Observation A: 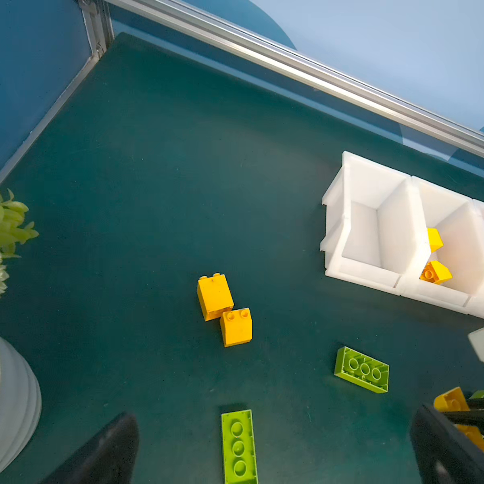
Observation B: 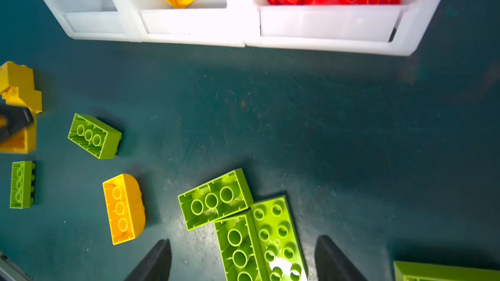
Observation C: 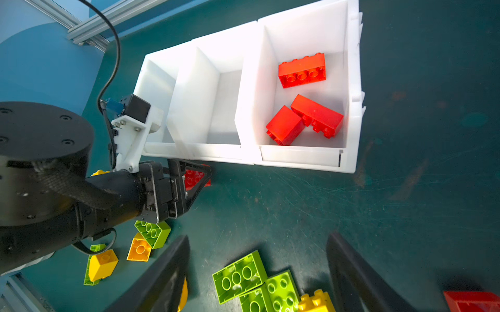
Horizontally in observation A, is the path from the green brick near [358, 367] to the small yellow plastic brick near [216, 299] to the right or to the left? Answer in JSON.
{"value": "left"}
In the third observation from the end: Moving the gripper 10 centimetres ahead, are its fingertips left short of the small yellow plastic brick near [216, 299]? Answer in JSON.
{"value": true}
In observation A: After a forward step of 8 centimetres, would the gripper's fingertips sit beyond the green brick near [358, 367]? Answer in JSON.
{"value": false}
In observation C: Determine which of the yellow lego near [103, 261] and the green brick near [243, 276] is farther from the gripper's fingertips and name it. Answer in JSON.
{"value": "yellow lego"}
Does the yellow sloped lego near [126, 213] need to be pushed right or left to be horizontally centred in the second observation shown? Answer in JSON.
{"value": "right"}
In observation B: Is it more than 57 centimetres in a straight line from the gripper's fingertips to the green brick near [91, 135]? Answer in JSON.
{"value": false}
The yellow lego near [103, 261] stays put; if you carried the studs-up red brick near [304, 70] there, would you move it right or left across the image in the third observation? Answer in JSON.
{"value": "left"}
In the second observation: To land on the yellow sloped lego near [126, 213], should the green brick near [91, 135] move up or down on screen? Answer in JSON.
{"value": "down"}
